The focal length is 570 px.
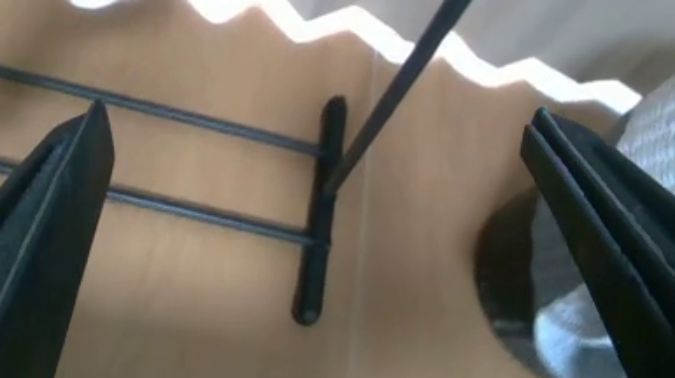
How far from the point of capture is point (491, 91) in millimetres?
1091

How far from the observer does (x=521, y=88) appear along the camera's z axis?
3.662ft

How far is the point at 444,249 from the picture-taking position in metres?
0.94

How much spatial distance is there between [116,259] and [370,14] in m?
0.64

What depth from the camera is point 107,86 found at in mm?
867

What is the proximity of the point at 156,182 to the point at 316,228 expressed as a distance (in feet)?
0.81

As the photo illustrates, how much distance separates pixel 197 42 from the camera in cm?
93.9

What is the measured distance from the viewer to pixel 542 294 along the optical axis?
2.410 feet

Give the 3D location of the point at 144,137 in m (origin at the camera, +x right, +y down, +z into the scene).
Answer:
(-0.295, -0.079, 0.848)

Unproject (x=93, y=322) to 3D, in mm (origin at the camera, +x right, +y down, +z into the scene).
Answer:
(-323, 179, 740)

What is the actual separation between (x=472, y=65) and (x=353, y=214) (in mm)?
401

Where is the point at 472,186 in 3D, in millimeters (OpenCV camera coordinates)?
(228, -6, 1000)

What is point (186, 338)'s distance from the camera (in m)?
0.77

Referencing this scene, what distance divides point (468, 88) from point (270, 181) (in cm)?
43.2

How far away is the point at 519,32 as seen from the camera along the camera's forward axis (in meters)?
1.02

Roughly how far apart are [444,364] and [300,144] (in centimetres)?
39.8

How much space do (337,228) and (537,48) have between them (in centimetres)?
50.3

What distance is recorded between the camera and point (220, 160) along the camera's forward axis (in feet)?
2.87
